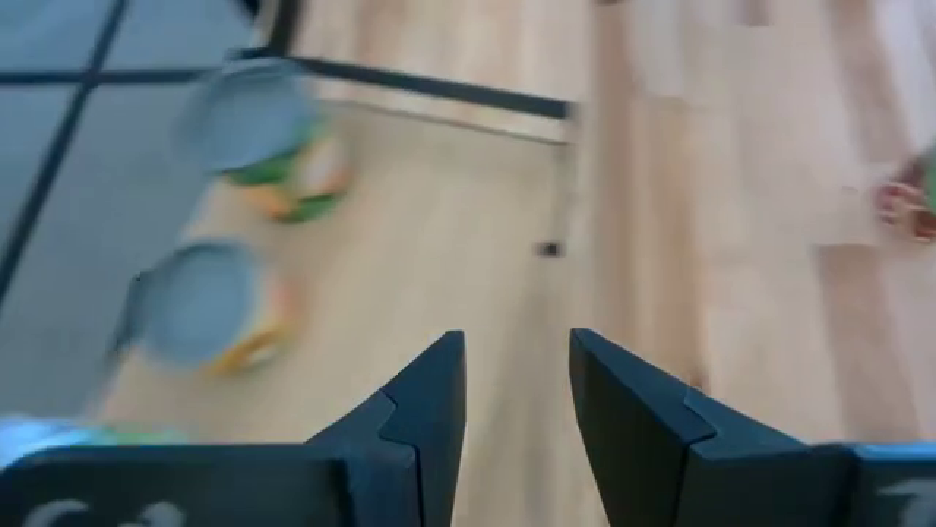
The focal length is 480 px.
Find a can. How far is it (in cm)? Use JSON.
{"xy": [212, 306], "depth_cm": 21.8}
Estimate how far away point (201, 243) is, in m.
0.23
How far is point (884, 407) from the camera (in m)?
0.33
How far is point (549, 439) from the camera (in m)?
0.35
